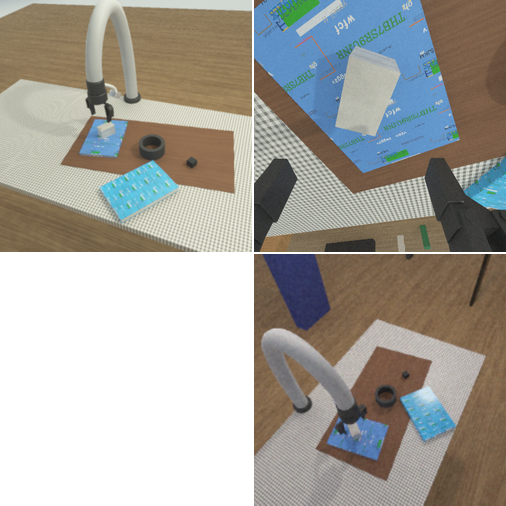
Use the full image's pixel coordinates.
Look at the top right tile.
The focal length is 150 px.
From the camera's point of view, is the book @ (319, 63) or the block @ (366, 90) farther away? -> book
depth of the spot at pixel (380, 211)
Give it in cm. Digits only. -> 37.0
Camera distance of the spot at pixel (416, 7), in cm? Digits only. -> 12.8
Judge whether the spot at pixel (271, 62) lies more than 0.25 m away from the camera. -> No
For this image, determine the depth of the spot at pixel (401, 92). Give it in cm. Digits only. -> 17.3
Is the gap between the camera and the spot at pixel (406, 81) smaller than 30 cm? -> Yes
